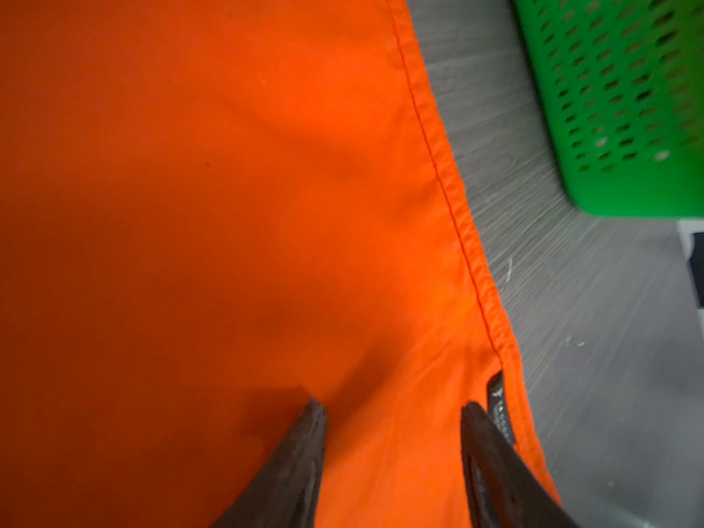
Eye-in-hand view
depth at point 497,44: 16.0 centimetres
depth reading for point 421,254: 12.4 centimetres
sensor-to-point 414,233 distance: 12.3 centimetres
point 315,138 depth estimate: 10.5 centimetres
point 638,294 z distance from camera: 23.5 centimetres
